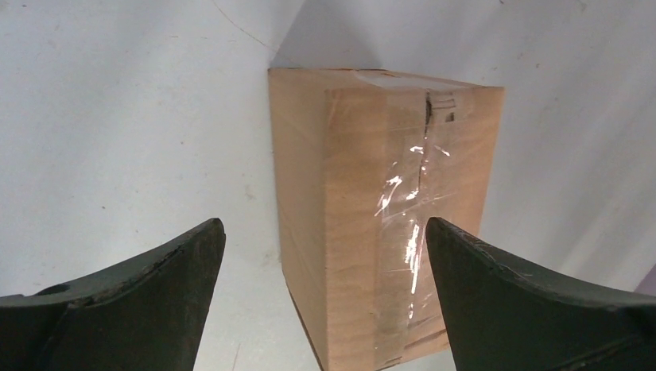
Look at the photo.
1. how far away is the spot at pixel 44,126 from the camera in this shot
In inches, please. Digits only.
7.9
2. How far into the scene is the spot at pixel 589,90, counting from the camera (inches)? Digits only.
15.1
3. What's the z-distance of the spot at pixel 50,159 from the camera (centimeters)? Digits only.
20.7
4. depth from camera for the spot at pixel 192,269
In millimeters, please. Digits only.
114
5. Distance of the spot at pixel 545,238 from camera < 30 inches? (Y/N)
Y
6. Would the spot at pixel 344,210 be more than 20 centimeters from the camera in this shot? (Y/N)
N
